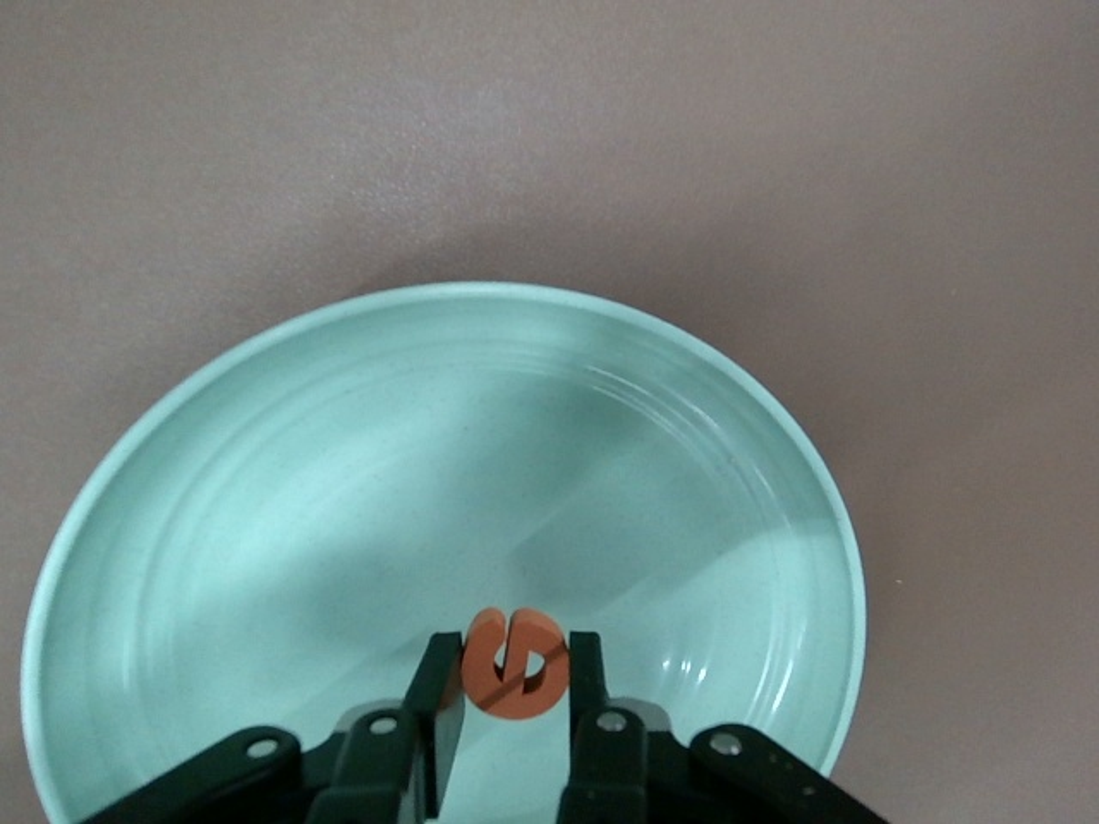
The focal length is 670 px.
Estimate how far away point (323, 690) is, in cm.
17.0
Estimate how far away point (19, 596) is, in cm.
15.7
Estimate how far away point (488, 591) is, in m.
0.174
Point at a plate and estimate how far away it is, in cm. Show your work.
Pixel: (409, 459)
Edges: (44, 566), (844, 514)
Apparent size = √((844 − 44)² + (566 − 514)²) = 802 px
Physical size ≈ 17.8 cm
Distance = focal length × physical size ÷ apparent size = 670 × 17.8 ÷ 802 = 14.9 cm
